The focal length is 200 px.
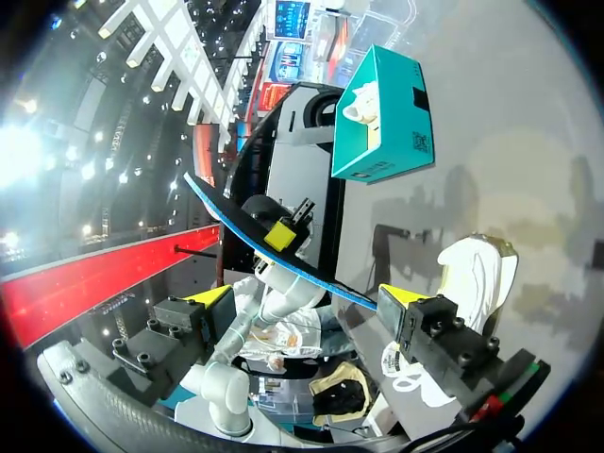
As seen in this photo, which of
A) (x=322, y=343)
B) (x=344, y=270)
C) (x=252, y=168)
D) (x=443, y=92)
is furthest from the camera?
(x=252, y=168)

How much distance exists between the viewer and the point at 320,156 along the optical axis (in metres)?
2.685

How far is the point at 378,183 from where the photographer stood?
0.624 meters

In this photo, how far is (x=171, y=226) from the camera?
18.544 ft

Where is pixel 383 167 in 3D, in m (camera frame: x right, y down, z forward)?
(0.194, -0.125, 0.466)

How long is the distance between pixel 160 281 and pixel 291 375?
526.1cm

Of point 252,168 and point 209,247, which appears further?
point 209,247

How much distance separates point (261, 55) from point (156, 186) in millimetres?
6334

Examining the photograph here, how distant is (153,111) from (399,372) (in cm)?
663.5

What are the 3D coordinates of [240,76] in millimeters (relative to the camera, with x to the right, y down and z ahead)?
(-2549, -5405, 6016)

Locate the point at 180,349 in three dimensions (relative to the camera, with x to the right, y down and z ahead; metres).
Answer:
(-0.045, 0.048, 0.049)

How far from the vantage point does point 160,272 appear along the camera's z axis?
5.191m

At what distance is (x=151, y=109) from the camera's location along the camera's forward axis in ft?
12.365

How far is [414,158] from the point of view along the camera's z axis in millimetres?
363

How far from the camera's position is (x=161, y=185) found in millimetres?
4997

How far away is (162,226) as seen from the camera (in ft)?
17.253

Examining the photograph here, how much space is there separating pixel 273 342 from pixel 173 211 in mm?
6327

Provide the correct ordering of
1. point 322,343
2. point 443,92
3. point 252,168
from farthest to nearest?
point 252,168 > point 322,343 > point 443,92

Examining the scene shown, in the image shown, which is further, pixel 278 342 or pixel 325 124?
pixel 325 124

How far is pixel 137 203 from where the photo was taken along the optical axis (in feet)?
13.555

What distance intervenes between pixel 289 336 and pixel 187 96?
24.000ft

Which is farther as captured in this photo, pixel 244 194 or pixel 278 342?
pixel 244 194

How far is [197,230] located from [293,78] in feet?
21.119
